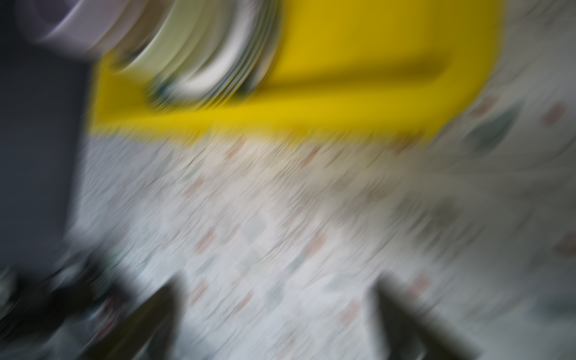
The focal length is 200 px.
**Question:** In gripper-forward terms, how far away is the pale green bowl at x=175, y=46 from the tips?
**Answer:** 15.0 cm

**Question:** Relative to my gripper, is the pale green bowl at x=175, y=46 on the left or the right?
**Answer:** Left

